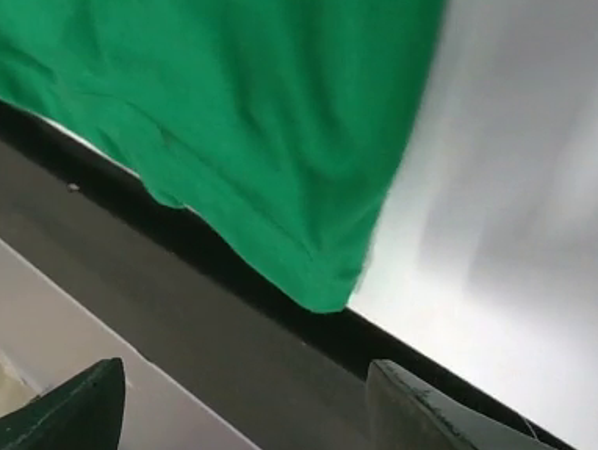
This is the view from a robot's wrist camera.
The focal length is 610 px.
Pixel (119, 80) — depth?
roughly 191 mm
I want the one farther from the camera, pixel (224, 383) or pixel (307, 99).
pixel (224, 383)
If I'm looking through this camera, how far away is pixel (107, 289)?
roughly 345 mm
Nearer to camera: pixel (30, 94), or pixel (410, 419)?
pixel (410, 419)
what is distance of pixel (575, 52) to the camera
roughly 126 mm
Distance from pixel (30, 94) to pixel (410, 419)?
roughly 205 mm
